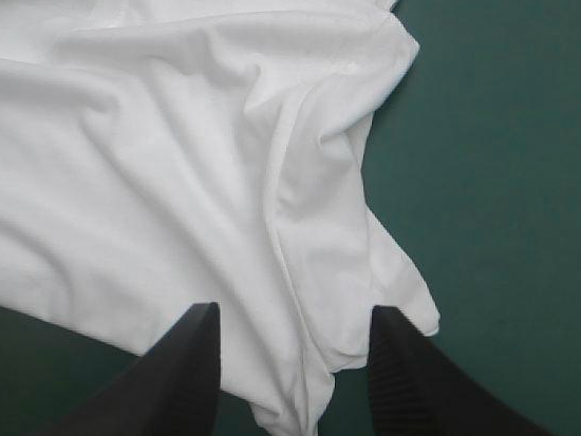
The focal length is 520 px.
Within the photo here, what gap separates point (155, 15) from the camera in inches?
13.12

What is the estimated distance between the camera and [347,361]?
0.952 ft

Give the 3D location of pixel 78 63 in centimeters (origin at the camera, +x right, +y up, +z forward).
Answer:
(-13.8, 10.0, 33.9)

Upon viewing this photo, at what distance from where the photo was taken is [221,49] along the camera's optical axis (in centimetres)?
32.7

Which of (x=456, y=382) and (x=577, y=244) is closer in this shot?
(x=456, y=382)

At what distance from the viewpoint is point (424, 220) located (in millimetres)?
309

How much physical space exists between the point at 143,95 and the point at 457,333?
24.0 cm

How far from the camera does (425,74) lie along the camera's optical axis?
315 millimetres

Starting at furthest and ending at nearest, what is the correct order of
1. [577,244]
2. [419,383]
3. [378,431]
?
[577,244] → [378,431] → [419,383]

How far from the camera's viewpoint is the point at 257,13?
324 mm

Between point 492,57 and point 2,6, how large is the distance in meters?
0.32

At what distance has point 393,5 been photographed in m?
0.32

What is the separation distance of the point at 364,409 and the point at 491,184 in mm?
150

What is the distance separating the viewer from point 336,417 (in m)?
0.31

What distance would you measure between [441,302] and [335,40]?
0.17 metres

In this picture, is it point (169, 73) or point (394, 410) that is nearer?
point (394, 410)

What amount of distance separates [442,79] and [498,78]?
3.2cm

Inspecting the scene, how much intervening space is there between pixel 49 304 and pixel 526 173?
29.7 centimetres

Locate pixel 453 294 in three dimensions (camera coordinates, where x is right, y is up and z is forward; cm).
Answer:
(9.4, -4.4, 30.4)

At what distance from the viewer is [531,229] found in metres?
0.30

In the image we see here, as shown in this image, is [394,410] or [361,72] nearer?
[394,410]

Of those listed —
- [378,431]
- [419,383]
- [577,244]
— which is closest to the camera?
[419,383]

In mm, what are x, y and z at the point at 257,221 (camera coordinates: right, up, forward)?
(-20, -2, 314)
